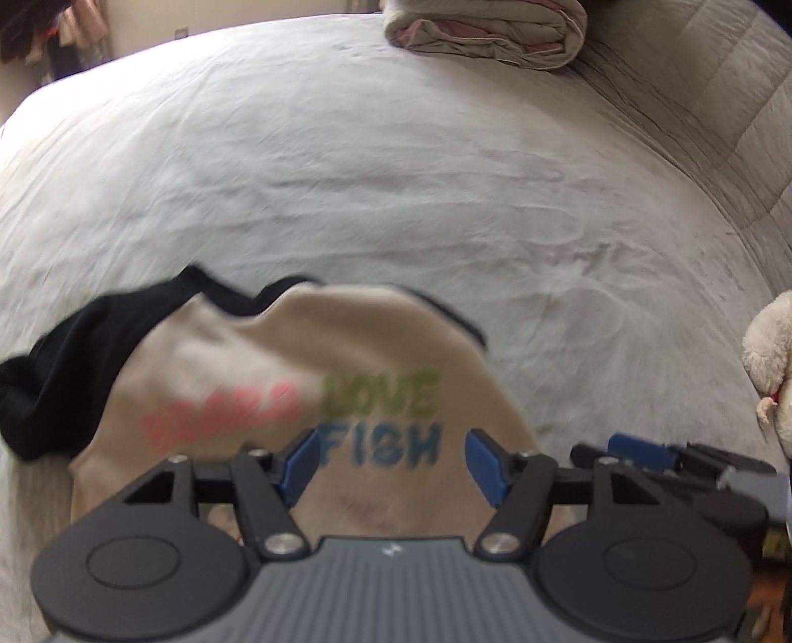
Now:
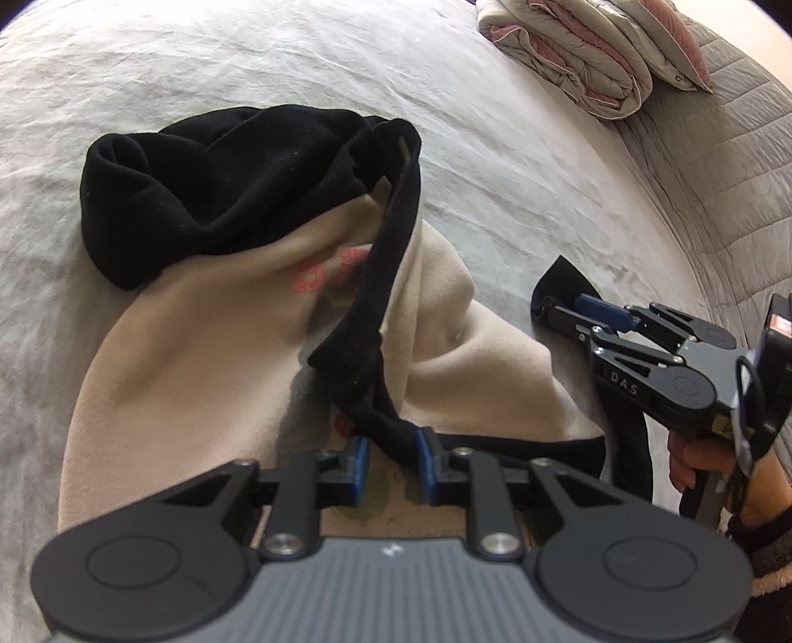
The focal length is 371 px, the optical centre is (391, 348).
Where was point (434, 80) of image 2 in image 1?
[319, 142]
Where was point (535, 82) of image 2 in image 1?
[461, 69]
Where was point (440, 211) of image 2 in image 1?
hidden
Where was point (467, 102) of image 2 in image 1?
[358, 148]
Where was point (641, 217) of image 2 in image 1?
[623, 164]
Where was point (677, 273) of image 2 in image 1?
[687, 210]
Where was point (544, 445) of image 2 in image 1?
hidden
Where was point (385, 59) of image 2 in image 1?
[263, 148]
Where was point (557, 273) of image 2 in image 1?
moved
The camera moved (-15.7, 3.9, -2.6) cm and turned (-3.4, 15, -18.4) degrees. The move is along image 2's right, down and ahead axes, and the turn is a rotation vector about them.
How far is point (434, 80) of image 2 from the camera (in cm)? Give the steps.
Same point in image 1: (319, 142)
Lens distortion: too large to triangulate
Estimated depth ≈ 39.0 cm
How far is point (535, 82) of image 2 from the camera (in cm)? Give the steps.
Same point in image 1: (461, 69)
Lens distortion: too large to triangulate
Estimated depth ≈ 63.5 cm
